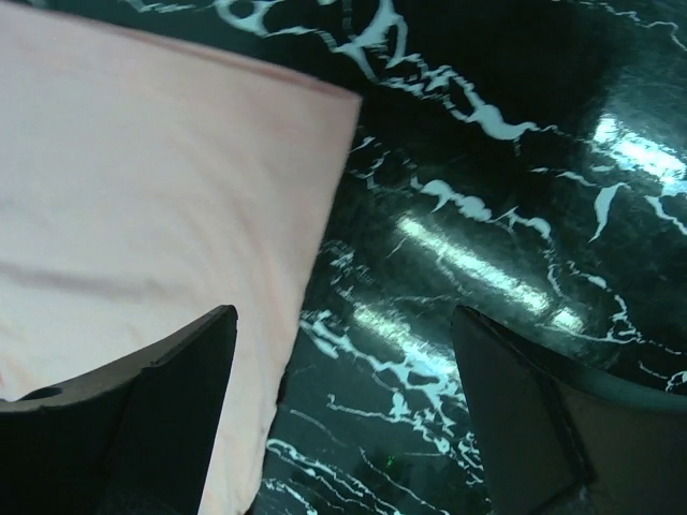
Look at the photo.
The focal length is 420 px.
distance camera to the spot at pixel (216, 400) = 125 millimeters.
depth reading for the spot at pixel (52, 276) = 296 millimeters.
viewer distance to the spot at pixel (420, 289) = 197 millimeters.
